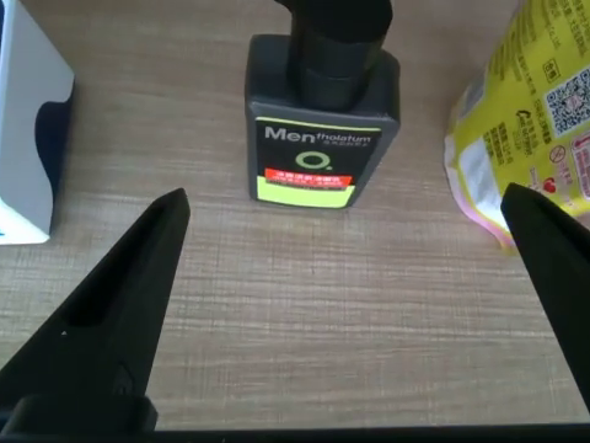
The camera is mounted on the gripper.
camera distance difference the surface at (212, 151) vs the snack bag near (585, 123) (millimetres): 87
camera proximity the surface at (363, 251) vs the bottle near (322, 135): bottle near (322, 135)
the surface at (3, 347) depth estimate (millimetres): 209
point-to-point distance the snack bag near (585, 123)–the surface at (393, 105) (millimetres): 88
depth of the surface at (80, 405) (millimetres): 63
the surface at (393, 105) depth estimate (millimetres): 154
